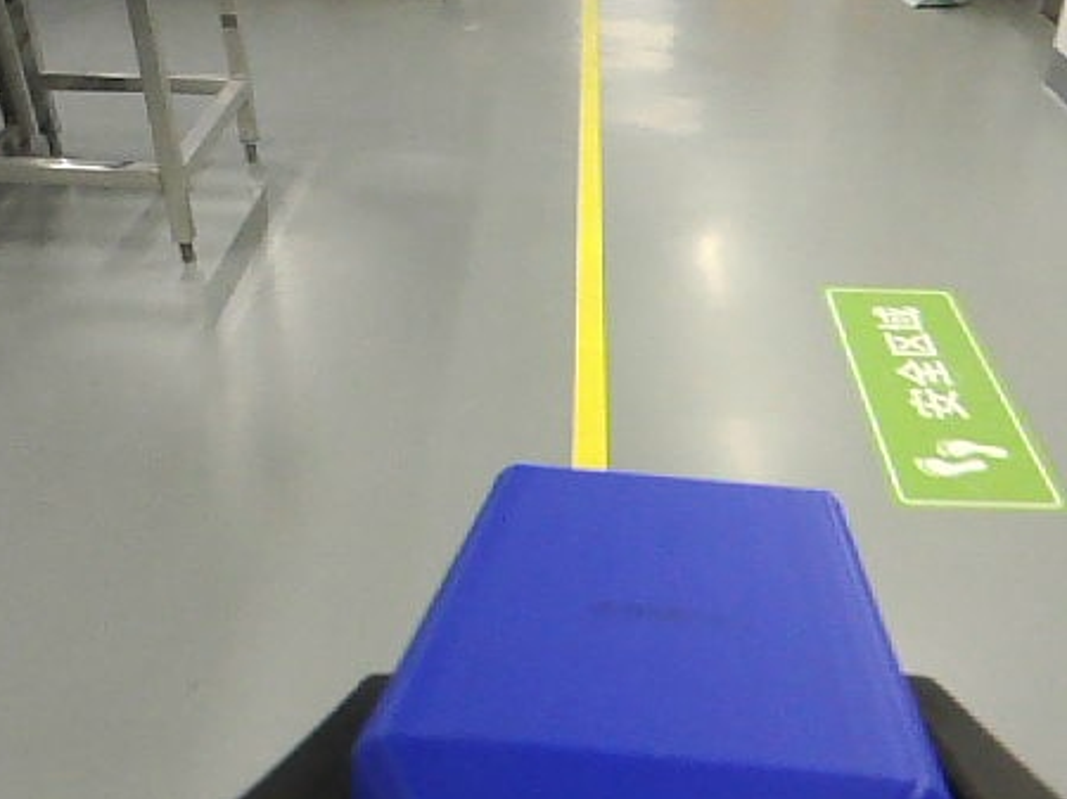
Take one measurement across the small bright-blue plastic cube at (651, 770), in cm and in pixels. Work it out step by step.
Real span ≈ 4.6 cm
Edges: (354, 770), (942, 770)
Span in pixels = 942 − 354 = 588 px
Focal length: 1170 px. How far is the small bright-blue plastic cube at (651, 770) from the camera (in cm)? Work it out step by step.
Depth = focal length × real span / span in pixels = 1170 × 4.6 / 588 = 9.2 cm
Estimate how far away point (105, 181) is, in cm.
232.3
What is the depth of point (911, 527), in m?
1.798
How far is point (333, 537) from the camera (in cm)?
169.1
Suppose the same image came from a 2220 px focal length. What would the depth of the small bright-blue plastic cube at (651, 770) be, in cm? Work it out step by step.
Depth = focal length × real span / span in pixels = 2220 × 4.6 / 588 = 17.4 cm
